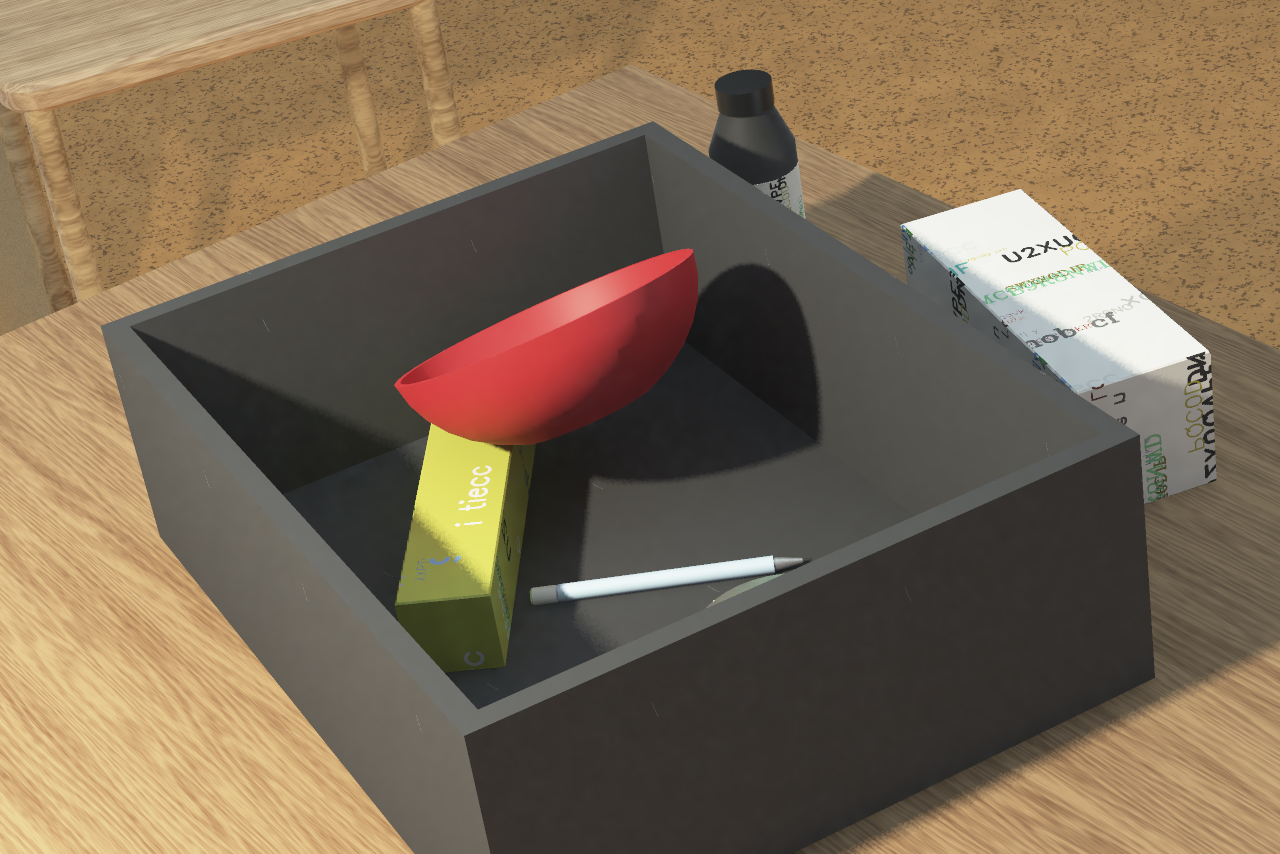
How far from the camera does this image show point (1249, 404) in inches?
52.67

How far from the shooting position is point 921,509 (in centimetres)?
128.1

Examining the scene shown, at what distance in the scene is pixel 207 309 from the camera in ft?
4.353

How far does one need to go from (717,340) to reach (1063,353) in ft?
0.712

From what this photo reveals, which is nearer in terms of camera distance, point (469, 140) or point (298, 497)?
point (298, 497)

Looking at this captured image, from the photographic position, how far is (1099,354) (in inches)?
49.66

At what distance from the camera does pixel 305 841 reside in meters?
1.159

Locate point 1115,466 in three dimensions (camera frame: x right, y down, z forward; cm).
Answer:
(18.8, 1.6, 110.5)

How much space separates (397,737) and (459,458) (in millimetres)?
248

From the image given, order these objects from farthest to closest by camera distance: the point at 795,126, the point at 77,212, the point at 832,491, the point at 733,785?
1. the point at 795,126
2. the point at 77,212
3. the point at 832,491
4. the point at 733,785

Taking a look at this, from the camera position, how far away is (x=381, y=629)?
1.066 m

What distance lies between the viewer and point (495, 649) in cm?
123.0

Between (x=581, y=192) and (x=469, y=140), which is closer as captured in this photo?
(x=581, y=192)

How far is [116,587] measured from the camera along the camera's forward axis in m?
1.346

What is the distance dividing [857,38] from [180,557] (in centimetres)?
230.6

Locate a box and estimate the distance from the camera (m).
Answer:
[1073,326], 1.286 m

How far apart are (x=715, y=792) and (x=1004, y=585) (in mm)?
142

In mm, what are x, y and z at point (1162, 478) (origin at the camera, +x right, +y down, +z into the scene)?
(238, 23, 1275)
